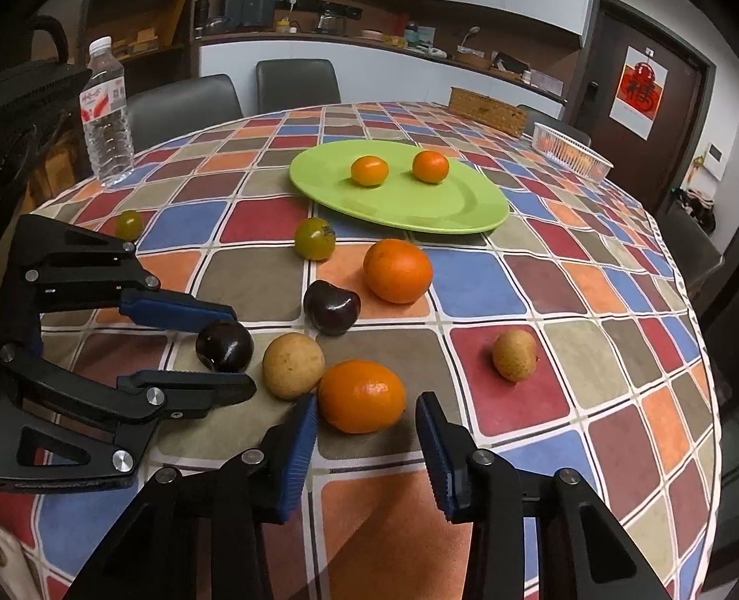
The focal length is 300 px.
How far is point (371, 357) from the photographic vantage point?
0.152m

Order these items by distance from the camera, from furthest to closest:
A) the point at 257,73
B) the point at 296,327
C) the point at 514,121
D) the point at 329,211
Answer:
the point at 257,73
the point at 514,121
the point at 329,211
the point at 296,327

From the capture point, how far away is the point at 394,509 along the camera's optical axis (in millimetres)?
100

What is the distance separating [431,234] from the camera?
9.55 inches

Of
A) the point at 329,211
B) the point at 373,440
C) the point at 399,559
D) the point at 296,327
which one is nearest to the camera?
the point at 399,559

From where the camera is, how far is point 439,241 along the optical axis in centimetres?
23.7

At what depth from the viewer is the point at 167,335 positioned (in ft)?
0.465

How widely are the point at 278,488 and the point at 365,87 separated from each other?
5.530 ft

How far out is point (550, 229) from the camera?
0.990 feet

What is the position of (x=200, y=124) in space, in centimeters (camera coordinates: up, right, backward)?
(53.4, -49.9, -68.6)

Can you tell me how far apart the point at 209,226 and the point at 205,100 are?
2.626 ft

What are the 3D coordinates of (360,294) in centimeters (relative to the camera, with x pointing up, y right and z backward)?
(0.3, -0.5, -18.2)

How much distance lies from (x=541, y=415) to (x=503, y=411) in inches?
1.01

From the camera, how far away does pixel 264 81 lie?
0.839 metres

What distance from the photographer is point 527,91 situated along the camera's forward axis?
134.5cm

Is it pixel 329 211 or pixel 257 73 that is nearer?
pixel 329 211

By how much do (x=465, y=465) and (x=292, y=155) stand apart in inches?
14.94

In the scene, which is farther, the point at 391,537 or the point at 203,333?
the point at 203,333

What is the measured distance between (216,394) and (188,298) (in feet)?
0.160

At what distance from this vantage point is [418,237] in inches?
9.29

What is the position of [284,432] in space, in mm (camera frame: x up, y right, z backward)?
(-42, -27, -88)

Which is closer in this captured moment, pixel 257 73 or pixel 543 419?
pixel 543 419

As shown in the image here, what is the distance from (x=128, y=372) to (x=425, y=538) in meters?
0.166
